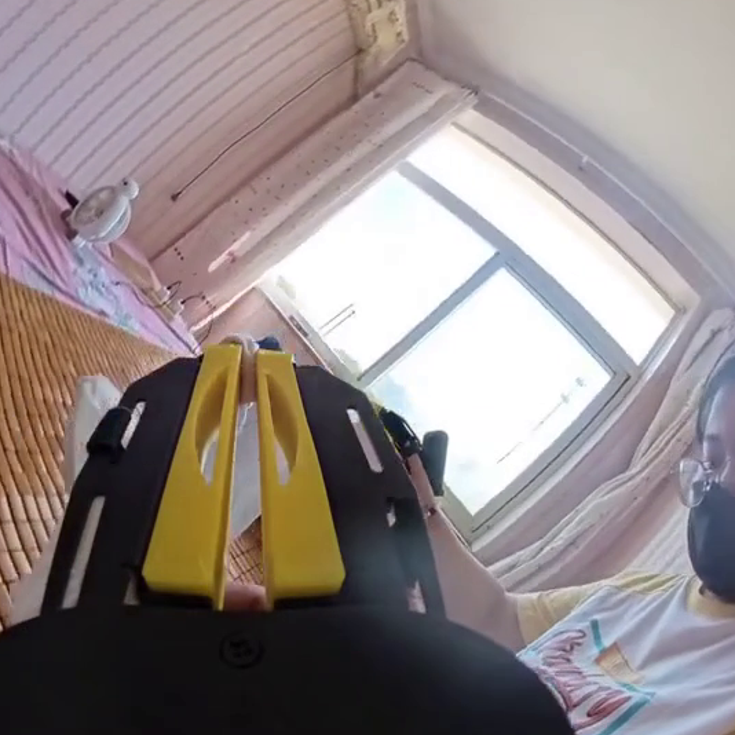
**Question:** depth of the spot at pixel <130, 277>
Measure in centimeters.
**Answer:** That's 133.4 centimeters.

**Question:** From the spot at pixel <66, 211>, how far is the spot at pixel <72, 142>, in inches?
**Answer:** The distance is about 22.2 inches.

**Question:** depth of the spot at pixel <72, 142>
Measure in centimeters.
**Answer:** 123.8 centimeters, roughly.

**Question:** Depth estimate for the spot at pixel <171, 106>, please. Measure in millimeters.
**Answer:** It's 1503 millimeters away.

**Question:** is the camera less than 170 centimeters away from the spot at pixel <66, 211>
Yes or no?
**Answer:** Yes

